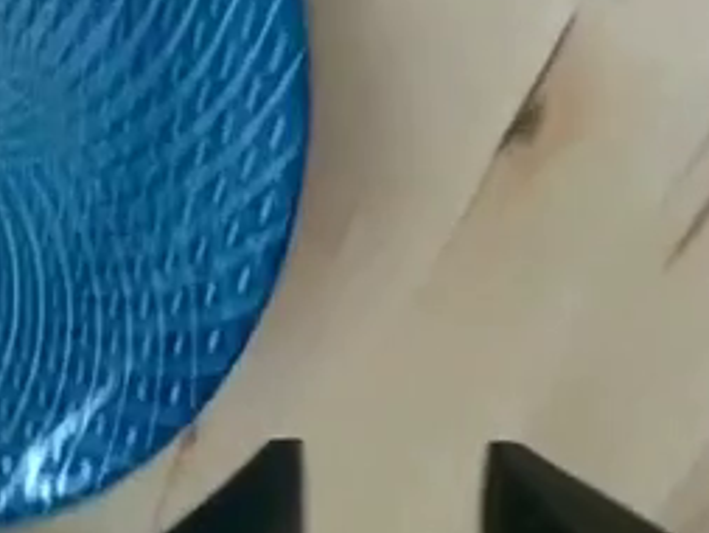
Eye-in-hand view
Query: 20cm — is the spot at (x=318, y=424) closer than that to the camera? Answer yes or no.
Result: No.
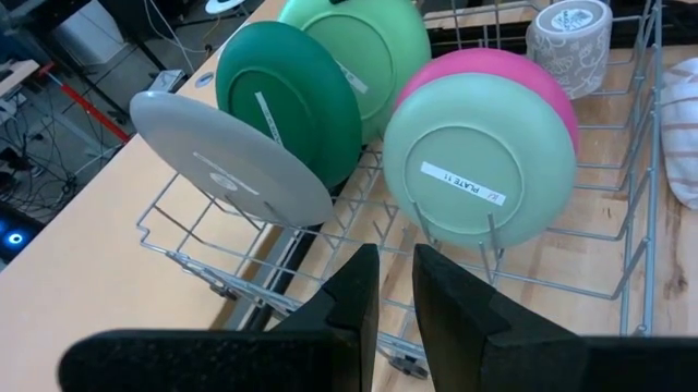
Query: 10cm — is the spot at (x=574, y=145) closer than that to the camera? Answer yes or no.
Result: No.
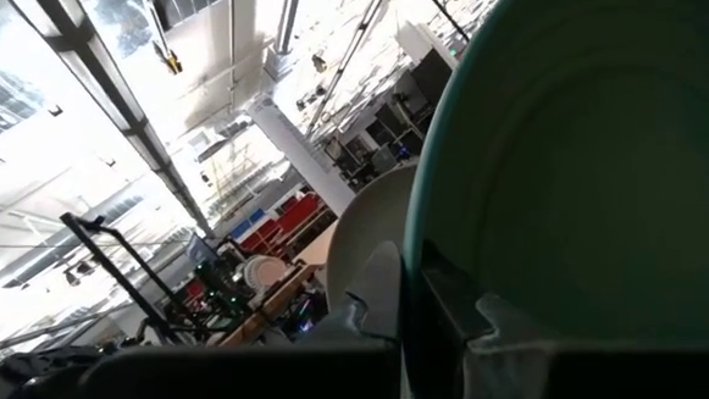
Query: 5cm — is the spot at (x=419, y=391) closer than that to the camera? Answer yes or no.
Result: No.
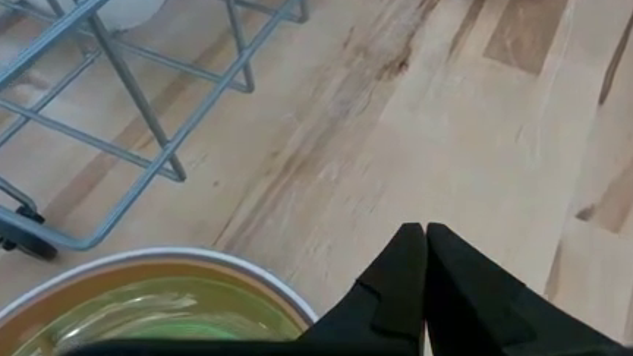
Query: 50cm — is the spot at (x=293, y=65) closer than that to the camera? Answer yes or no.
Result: Yes.
